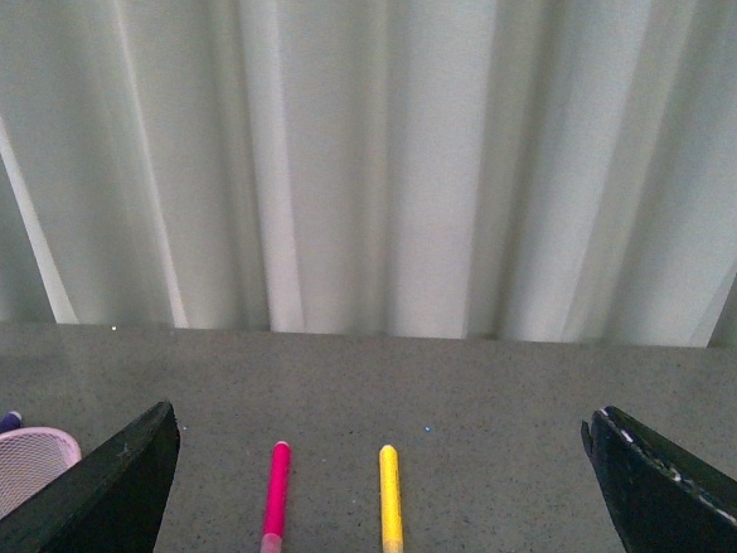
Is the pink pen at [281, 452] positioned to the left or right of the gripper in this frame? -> Left.
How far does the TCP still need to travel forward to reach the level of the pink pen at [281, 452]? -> Approx. 25.6 cm.
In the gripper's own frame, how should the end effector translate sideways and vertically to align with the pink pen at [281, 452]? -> Left by 5.7 cm and down by 27.7 cm.
